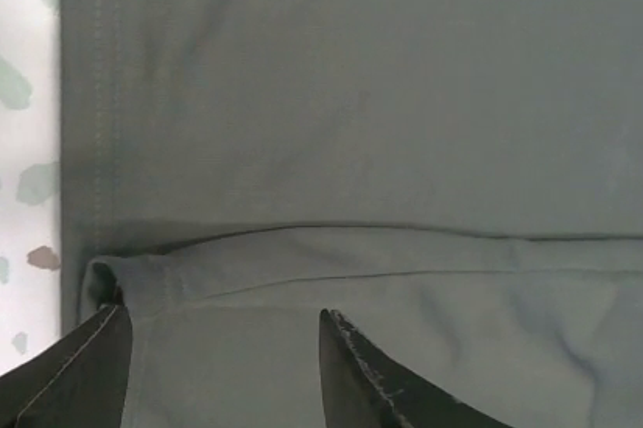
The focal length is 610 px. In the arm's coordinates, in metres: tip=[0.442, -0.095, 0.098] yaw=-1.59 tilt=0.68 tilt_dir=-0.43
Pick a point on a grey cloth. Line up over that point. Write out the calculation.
Grey cloth: pixel (472, 41)
Spot straight below the gripper: (162, 235)
Error right in the picture ~ 0.130 m
Error up in the picture ~ 0.073 m
Picture right, in the arm's axes = (cos(yaw), sin(yaw)) = (cos(-1.59), sin(-1.59)) = (-0.019, -1.000)
Picture up, in the arm's axes = (-sin(yaw), cos(yaw)) = (1.000, -0.019)
Move = error right * picture right + error up * picture up = 0.130 * (-0.019, -1.000) + 0.073 * (1.000, -0.019) = (0.071, -0.131) m
Goal = tip + move = (0.442, -0.095) + (0.071, -0.131) = (0.513, -0.226) m
Length of the move = sqrt(0.071**2 + (-0.131)**2) = 0.149 m
Lined up already (within 0.02 m)? 0.149 >= 0.02, so no
